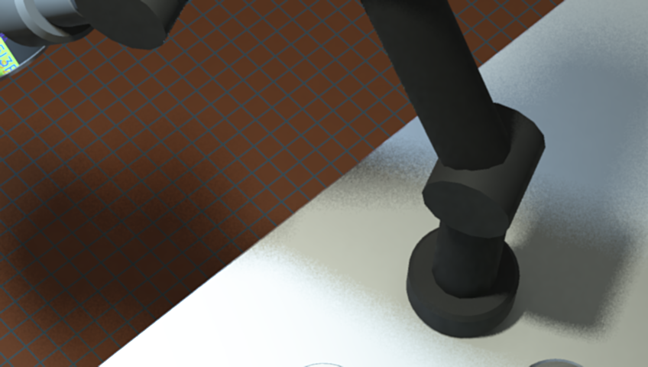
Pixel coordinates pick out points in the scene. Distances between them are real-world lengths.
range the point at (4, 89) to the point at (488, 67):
100 centimeters
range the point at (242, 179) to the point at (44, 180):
25 centimeters
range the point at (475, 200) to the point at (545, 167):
28 centimeters
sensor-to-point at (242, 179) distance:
258 centimeters
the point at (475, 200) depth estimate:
148 centimeters
